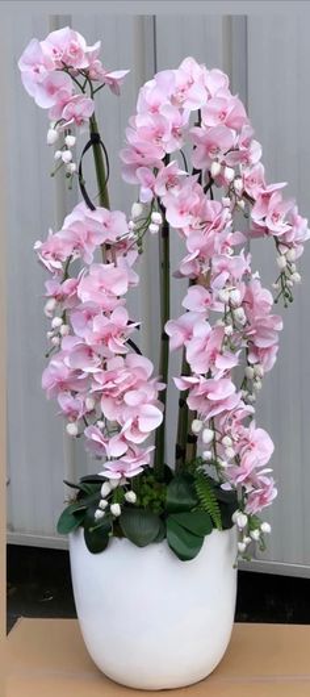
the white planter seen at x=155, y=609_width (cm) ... 27.0
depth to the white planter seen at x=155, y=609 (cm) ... 241.3
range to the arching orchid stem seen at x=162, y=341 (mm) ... 2506
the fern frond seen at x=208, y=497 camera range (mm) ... 2452
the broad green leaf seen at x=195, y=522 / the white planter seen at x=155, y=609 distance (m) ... 0.160
